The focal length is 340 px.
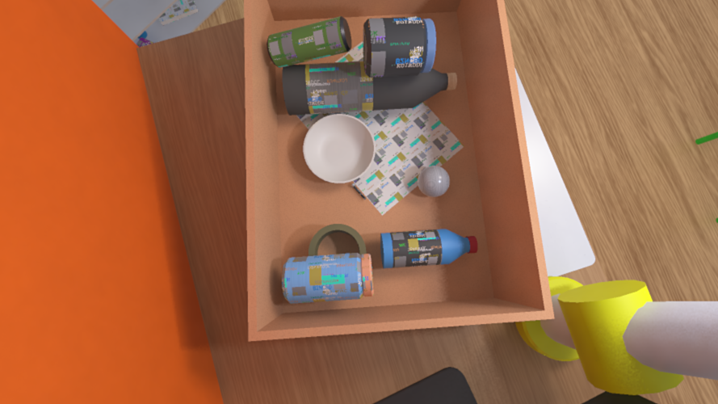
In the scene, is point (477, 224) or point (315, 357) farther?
point (477, 224)

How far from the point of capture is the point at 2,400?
25.8cm

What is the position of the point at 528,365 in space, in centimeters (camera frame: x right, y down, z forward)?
(29.6, 28.6, 60.3)

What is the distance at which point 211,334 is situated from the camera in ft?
1.979

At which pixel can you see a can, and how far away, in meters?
(309,42), 0.549 meters

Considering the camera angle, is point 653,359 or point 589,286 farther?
point 589,286

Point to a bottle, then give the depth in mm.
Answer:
[356, 88], 597 mm

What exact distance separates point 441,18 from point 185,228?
2.157ft

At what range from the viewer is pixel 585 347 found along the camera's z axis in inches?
17.93

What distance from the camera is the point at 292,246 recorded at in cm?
62.9

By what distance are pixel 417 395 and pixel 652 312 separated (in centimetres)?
36.1

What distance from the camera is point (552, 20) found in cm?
175.5

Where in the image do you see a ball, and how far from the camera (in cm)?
(434, 181), 59.7 cm

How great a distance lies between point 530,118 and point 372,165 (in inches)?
12.90

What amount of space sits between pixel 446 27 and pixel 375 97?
0.255 m

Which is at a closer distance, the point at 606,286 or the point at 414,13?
the point at 606,286

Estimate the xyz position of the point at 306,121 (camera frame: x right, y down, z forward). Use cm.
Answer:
(-10.3, -15.7, 67.1)

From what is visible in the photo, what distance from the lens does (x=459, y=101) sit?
26.91 inches

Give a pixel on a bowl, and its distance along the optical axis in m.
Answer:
[339, 148], 0.658 m

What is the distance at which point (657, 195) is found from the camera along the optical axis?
1.605m

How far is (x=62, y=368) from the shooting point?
0.315 m
